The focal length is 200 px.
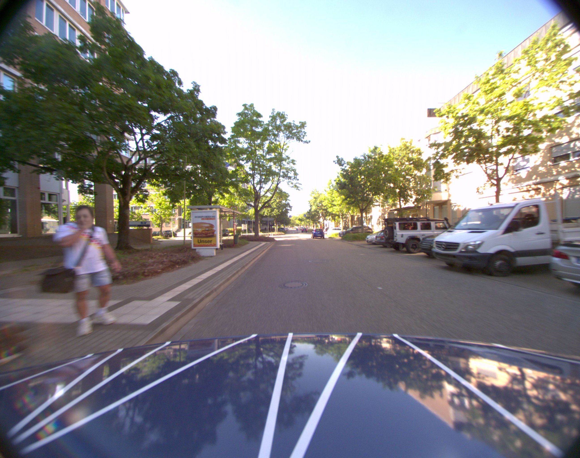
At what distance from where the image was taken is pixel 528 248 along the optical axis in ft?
19.7

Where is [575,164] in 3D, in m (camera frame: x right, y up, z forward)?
(18.13, 4.25, 12.97)

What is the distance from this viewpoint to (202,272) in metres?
7.19

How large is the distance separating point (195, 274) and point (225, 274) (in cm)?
103

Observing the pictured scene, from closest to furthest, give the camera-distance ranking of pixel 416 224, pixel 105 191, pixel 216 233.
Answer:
1. pixel 216 233
2. pixel 416 224
3. pixel 105 191

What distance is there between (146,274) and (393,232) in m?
11.8

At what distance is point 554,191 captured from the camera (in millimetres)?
14093

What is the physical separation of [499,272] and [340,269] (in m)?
4.68

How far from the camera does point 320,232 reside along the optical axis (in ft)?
90.0

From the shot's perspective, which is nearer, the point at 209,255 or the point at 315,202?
the point at 209,255

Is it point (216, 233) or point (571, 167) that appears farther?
point (571, 167)

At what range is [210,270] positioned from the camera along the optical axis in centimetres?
739

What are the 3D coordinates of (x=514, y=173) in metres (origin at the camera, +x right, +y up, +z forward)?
(18.29, 4.74, 16.69)

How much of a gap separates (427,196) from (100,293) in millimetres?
26881

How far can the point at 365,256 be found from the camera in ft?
37.9

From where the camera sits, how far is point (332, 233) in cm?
3206

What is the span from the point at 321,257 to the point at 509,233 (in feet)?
23.8

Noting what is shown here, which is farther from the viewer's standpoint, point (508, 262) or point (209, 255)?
point (209, 255)

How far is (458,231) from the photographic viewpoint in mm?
7559

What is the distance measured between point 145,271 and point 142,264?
799mm

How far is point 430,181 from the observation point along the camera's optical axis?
77.0 feet

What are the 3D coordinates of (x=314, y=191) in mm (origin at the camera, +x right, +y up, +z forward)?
(6869, 11273, 58561)

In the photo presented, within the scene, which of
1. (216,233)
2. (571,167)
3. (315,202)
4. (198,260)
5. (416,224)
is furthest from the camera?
(315,202)
